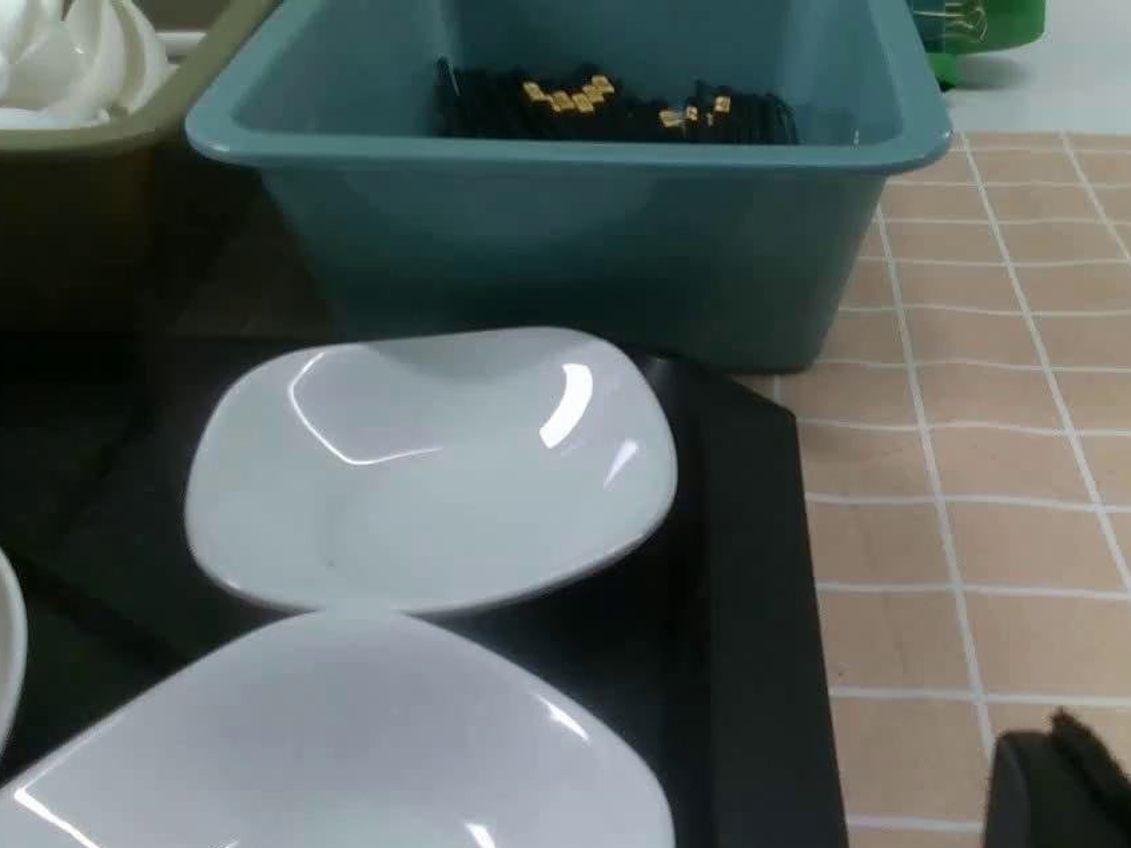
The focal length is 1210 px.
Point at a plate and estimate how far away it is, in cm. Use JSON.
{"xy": [437, 472], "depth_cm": 37.3}
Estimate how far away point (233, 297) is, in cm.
47.3
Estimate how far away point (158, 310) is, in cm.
43.3
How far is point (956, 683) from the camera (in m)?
0.32
